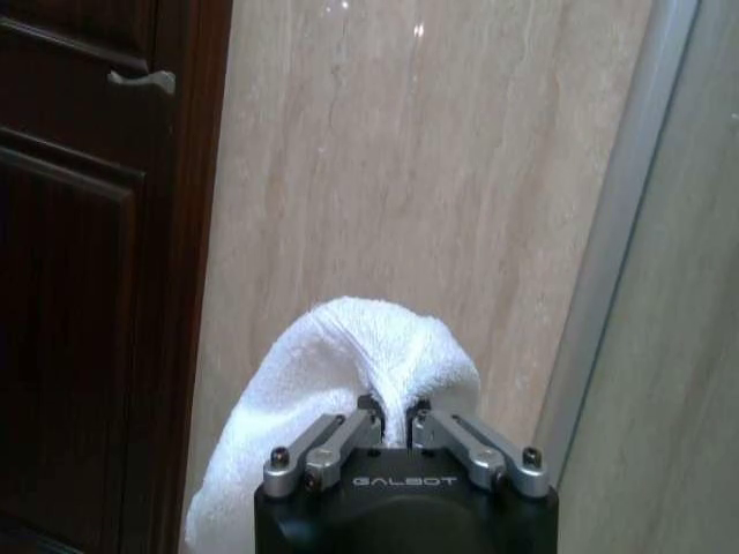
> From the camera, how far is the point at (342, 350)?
222 mm
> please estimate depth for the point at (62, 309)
731 mm
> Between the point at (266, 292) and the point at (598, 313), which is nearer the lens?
the point at (598, 313)
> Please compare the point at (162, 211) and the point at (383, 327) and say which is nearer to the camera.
the point at (383, 327)
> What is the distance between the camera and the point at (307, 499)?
121 mm
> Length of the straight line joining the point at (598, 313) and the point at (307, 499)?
454 mm
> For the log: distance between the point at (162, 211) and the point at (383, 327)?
606 mm
